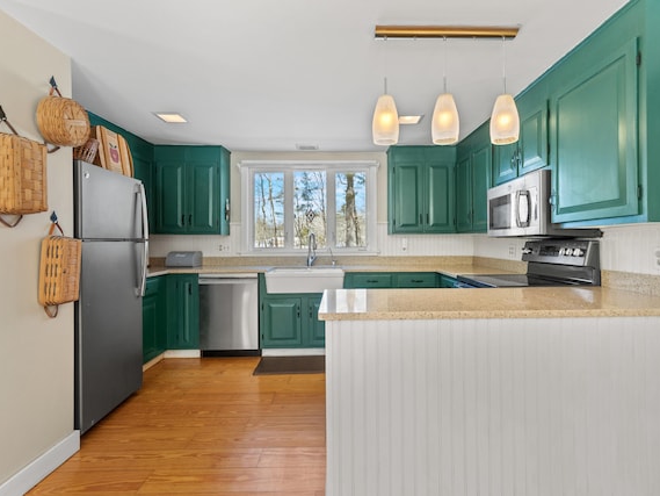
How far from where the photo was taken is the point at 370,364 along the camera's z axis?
149 cm

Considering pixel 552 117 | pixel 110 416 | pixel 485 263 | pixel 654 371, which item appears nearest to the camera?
pixel 654 371

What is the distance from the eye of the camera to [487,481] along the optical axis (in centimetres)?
148

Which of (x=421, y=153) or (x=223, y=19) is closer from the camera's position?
(x=223, y=19)

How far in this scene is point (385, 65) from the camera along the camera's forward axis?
228cm

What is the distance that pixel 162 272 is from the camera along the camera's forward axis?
3781 mm

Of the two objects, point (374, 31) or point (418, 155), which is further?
point (418, 155)

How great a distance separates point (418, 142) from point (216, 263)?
2.54 metres

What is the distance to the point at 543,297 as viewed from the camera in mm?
1761

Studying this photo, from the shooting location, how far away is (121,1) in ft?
5.65

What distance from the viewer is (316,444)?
88.7 inches

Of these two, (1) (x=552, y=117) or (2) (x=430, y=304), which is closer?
(2) (x=430, y=304)

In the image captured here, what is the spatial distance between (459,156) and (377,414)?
314cm

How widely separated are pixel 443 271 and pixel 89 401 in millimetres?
2883

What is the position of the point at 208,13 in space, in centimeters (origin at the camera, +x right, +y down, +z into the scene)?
(-55, -105, 179)

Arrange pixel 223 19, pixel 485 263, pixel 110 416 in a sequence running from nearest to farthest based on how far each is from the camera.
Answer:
pixel 223 19 → pixel 110 416 → pixel 485 263

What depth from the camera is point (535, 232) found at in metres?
2.39

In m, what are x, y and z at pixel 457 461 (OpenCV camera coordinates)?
(0.48, 0.81, 1.48)

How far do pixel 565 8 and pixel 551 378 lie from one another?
1.57 m

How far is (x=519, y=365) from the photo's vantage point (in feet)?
4.87

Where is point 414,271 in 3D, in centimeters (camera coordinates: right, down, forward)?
(85, 23, 395)

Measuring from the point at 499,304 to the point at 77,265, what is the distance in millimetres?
2068

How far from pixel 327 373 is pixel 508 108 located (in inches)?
49.7
